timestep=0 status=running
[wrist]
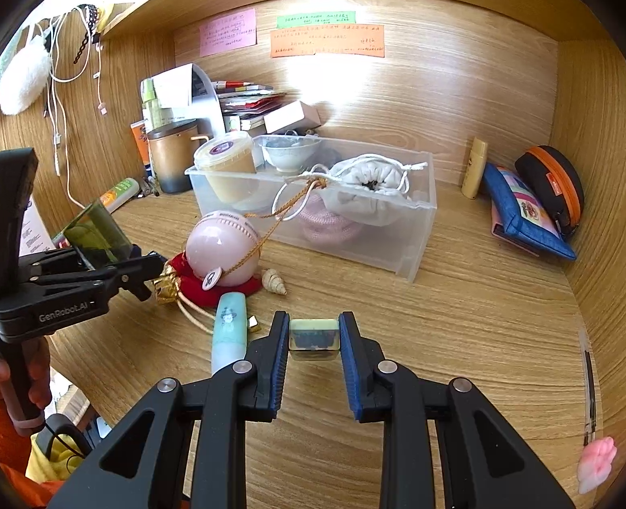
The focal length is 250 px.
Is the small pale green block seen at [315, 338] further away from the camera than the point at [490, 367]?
no

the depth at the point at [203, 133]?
Roughly 36.9 cm.

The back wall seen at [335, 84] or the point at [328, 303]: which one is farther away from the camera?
The farther one is the back wall seen at [335, 84].

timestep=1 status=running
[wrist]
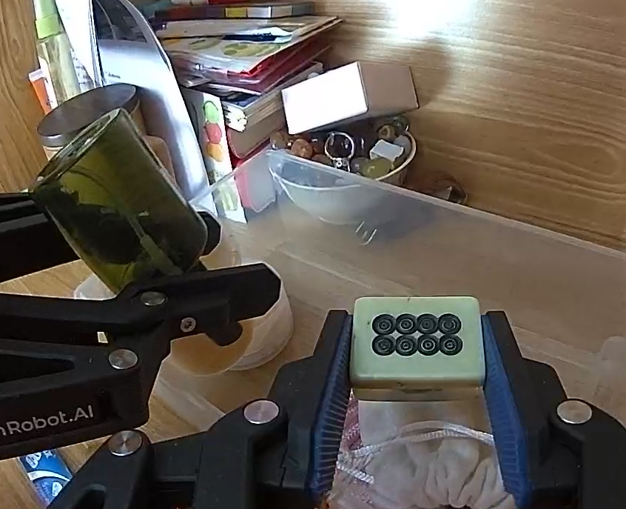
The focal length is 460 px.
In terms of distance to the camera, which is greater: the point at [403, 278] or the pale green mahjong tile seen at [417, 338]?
That's the point at [403, 278].

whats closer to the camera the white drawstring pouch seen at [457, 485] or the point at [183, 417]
The white drawstring pouch seen at [457, 485], by the look of it.

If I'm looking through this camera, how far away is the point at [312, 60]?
Depth: 33.0 cm.

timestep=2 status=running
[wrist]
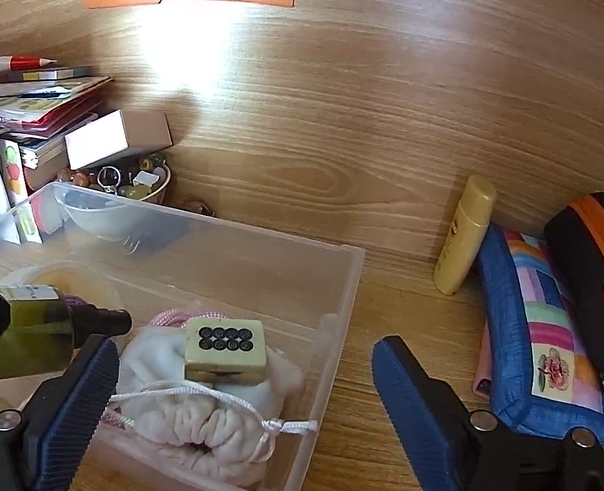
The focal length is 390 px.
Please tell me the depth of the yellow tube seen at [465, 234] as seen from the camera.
Close to 29.2 cm.

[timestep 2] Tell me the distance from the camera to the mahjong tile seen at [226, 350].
Maybe 15.3 cm.

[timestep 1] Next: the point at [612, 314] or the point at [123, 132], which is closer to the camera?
The point at [123, 132].

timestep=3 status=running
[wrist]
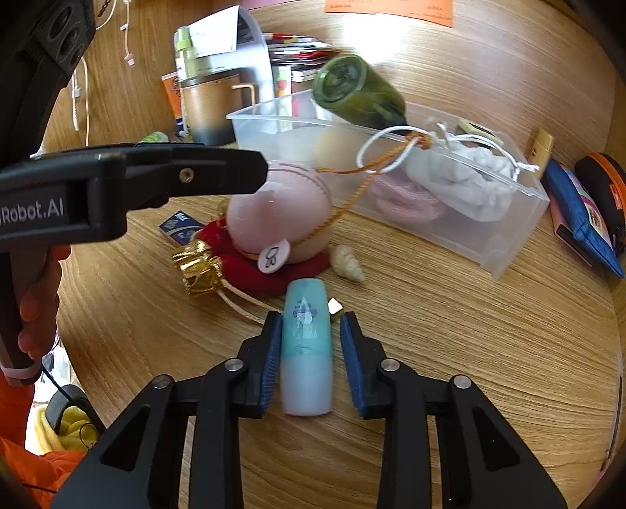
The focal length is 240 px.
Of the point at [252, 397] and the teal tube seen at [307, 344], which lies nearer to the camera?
Closer: the point at [252, 397]

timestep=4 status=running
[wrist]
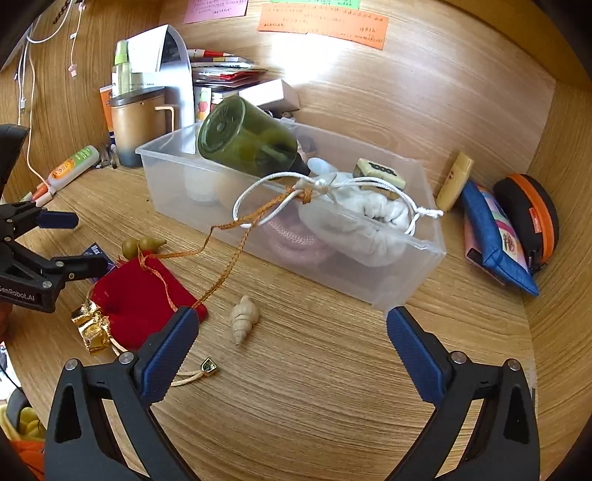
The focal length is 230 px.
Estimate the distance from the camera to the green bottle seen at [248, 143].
Its depth is about 11.1 cm.

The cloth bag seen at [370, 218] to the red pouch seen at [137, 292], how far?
Estimated: 16.0 cm.

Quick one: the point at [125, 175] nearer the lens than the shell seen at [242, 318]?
no

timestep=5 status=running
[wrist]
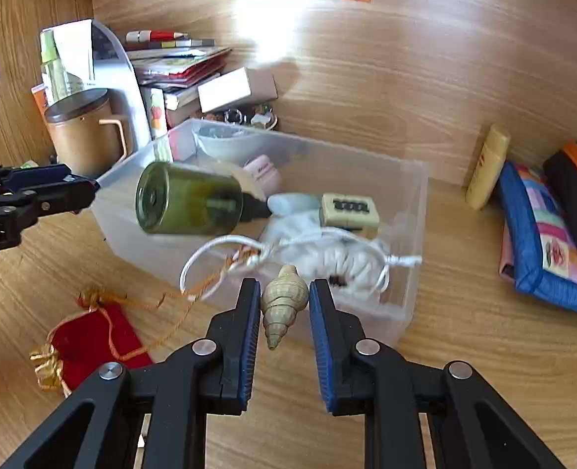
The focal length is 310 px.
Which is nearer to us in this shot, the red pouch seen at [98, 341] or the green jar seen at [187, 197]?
The green jar.

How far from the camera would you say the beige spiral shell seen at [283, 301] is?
Somewhere near 11.5 cm.

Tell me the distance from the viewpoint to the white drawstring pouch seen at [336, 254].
Somewhere near 16.1 cm.

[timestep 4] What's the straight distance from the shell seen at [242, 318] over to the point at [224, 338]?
~2.0 cm

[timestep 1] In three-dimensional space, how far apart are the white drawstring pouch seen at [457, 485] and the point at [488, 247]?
The distance is about 14.5 cm.

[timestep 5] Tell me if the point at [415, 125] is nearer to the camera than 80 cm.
yes

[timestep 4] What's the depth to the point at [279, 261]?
It's about 18.2 cm away.

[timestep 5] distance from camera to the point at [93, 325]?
19.0 cm or so.

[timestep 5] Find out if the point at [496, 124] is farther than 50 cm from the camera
no

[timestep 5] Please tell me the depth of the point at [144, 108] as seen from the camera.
It's roughly 32.4 cm from the lens.

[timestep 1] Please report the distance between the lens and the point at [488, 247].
Looks like 22.9 cm.

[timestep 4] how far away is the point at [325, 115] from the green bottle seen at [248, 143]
roughly 28.4 cm

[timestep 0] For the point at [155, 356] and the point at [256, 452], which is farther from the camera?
It's the point at [155, 356].

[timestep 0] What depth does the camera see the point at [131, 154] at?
It's about 39.3 cm away.

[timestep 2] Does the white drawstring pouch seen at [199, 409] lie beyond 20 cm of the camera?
no

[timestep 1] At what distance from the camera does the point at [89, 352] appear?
Its depth is about 9.8 cm.

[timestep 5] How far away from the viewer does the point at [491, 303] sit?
Roughly 22.9 cm from the viewpoint.

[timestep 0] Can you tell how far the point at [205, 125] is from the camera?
I'd estimate 35.5 cm.

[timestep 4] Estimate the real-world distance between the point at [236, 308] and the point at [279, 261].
They're about 5.6 cm apart.

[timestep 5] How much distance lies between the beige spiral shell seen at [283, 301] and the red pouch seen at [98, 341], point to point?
Looks like 15.8 cm.

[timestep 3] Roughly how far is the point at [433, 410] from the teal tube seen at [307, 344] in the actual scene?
About 6.2 cm, straight-line.

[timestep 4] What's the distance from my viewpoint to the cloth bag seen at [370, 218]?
Maybe 12.3 cm.

